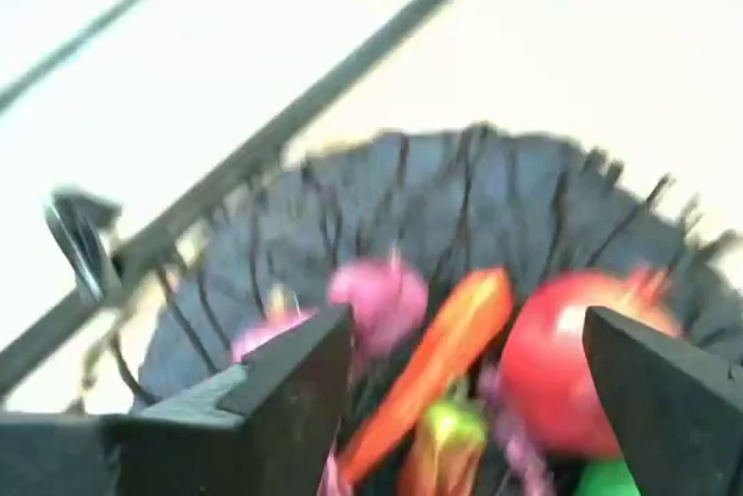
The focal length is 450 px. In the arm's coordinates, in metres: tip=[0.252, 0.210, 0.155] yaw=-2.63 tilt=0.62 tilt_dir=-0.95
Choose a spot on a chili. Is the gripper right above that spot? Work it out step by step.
Chili: pixel (436, 358)
Going straight down, the gripper lands at: (478, 348)
Gap right in the picture ≈ -0.019 m
Gap up in the picture ≈ -0.004 m
Picture right, in the arm's axes = (cos(yaw), sin(yaw)) = (cos(-2.63), sin(-2.63)) = (-0.872, -0.490)
Picture up, in the arm's axes = (-sin(yaw), cos(yaw)) = (0.490, -0.872)
Move = gap right × picture right + gap up × picture up = -0.019 × (-0.872, -0.490) + (-0.004) × (0.490, -0.872) = (0.015, 0.013) m
New position = tip + move = (0.252, 0.210) + (0.015, 0.013) = (0.267, 0.223) m
Length of the move = √(0.015² + 0.013²) = 0.01985 m
Lined up (within 0.02 m)? 0.01985 < 0.02, so yes
